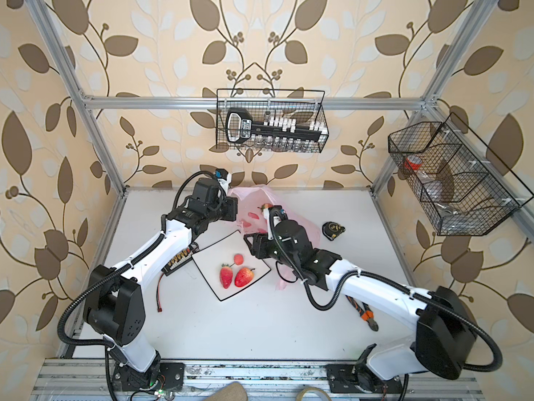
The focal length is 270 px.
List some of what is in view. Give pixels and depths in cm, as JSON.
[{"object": "black connector board with wires", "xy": [185, 257], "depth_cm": 99.7}, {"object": "black tape measure", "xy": [331, 229], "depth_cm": 104.5}, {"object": "black socket set tool", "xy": [240, 125], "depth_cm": 85.6}]
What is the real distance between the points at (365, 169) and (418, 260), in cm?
42.8
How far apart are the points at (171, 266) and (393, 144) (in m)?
0.845
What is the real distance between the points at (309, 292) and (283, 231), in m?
0.144
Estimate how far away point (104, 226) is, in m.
1.165
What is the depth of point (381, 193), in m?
1.243
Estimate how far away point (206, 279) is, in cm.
93.5
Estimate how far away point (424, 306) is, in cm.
44.4
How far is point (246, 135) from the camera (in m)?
0.886
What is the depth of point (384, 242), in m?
1.049
